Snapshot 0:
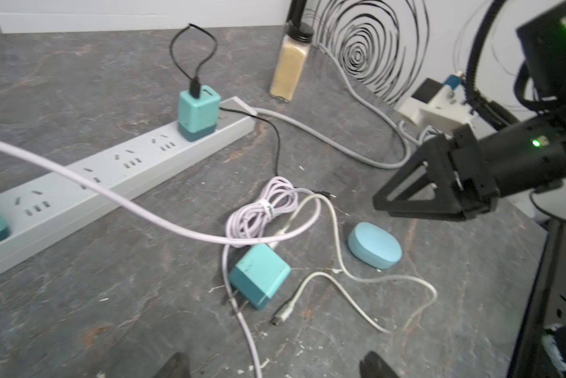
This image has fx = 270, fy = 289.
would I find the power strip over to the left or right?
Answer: left
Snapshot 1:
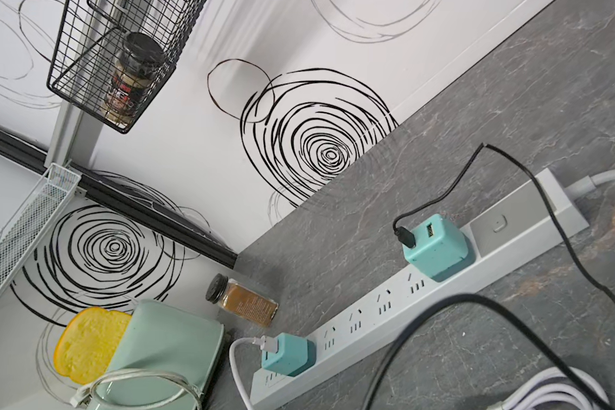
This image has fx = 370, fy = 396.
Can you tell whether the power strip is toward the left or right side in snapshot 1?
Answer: right
